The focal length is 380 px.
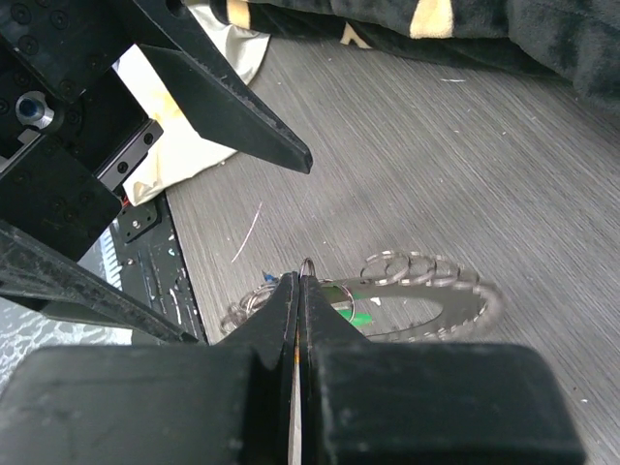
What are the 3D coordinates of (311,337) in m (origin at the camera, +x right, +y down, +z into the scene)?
(0.001, 0.022, 0.084)

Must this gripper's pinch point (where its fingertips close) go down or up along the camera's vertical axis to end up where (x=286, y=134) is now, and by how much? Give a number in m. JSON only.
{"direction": "up", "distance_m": 0.060}

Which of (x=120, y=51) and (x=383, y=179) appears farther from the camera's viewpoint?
(x=383, y=179)

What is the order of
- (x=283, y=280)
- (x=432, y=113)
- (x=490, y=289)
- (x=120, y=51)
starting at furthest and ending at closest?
(x=432, y=113)
(x=490, y=289)
(x=120, y=51)
(x=283, y=280)

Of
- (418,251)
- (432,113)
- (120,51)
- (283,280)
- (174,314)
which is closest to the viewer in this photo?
(283,280)

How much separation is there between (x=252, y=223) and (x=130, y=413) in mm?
426

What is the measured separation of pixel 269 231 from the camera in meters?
0.439

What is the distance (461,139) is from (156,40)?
0.308m

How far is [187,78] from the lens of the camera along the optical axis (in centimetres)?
15.7

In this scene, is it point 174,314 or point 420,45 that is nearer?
point 420,45

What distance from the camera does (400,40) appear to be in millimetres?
382

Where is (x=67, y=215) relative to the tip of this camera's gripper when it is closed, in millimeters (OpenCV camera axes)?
(-100, -27, 14)

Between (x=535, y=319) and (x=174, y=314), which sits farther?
(x=174, y=314)

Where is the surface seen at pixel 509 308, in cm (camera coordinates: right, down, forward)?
(16.8, 5.9, 31.0)

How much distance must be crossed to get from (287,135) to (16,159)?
104mm

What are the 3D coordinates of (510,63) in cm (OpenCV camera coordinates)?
(17.7, -15.0, 32.5)

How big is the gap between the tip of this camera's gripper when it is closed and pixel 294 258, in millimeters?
265

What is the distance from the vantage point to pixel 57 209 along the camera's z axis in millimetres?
159

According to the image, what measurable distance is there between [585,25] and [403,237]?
8.02 inches

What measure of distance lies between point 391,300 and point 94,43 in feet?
0.973

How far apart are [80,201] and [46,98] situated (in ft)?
0.141

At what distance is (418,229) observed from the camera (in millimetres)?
363

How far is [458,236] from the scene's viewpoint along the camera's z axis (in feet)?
1.132

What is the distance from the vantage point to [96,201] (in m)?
0.172

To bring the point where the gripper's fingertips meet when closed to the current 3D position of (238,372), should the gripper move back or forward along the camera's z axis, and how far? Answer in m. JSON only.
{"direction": "back", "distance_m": 0.114}

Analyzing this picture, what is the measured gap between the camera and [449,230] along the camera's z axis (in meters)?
0.350

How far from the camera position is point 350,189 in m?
0.409
